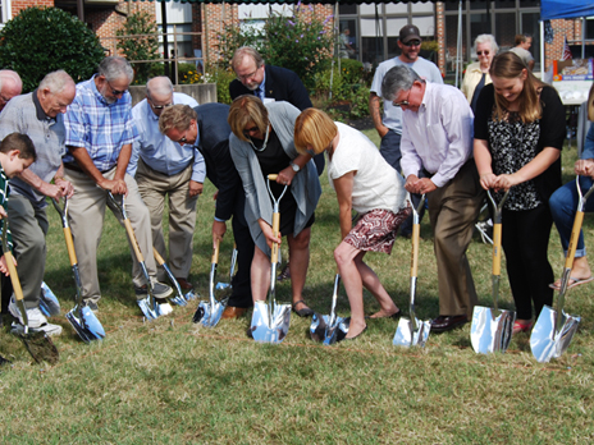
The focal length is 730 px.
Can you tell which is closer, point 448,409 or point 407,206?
point 448,409

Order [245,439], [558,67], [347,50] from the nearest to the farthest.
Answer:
[245,439] → [558,67] → [347,50]

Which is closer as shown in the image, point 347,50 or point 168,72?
point 168,72

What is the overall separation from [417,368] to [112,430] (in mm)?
1759

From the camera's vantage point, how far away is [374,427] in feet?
12.0

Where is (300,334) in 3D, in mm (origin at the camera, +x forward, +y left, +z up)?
(5009, -22, -770)

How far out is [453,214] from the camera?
4.66 metres

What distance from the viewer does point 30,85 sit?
1318 centimetres

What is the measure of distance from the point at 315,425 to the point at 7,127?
10.0 feet

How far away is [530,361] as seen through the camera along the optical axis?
4.25 meters

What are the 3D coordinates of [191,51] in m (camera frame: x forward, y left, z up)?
(27.98, 4.07, 6.58)

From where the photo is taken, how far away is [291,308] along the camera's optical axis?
17.2 ft

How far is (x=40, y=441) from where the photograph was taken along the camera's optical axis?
3672 mm

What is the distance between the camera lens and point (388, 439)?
3.54 metres

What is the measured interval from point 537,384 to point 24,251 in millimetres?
3556

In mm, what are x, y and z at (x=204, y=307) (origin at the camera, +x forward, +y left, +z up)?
(5418, 692, -635)

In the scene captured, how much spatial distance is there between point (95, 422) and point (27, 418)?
1.29 ft

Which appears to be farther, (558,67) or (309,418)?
(558,67)

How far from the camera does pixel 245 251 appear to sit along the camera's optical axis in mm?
5435

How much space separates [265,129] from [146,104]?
162 centimetres

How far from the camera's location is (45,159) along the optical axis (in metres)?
5.22

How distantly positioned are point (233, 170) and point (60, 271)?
283cm

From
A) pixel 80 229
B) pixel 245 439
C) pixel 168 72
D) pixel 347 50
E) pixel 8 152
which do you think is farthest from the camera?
pixel 347 50
